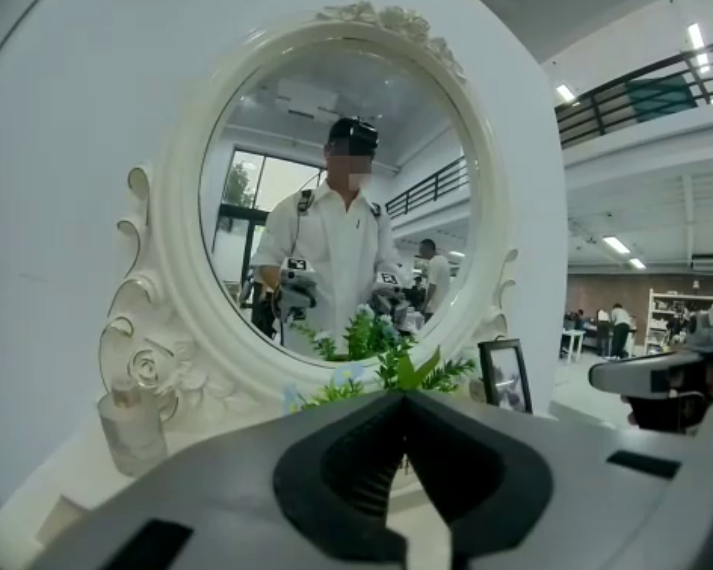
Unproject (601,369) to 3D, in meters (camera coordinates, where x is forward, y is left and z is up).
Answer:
(0.130, -0.221, -0.084)

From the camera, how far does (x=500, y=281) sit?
37.4 cm

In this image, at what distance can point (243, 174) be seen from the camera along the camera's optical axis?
0.967 feet

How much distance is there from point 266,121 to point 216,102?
0.079m

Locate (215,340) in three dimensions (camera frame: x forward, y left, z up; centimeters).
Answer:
(24.9, 16.4, -6.4)

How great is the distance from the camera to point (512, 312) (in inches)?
16.36

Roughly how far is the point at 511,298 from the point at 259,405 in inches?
19.00

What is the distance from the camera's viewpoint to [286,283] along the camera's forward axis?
0.320 meters

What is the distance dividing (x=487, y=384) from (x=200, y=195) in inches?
19.95

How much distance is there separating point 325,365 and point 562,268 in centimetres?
72.2

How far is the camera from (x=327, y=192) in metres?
0.337

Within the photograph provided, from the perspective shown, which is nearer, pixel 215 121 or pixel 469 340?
pixel 215 121

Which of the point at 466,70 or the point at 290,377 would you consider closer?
the point at 290,377

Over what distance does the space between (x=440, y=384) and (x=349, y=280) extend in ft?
0.640

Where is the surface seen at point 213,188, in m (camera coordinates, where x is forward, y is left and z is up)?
(0.279, 0.197, 0.126)

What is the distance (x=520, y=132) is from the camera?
43.1cm

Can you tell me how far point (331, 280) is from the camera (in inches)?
13.41

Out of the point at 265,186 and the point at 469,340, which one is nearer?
the point at 265,186

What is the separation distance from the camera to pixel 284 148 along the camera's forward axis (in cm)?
31.1

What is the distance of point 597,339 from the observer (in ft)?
11.109

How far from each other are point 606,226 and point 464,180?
15.342ft
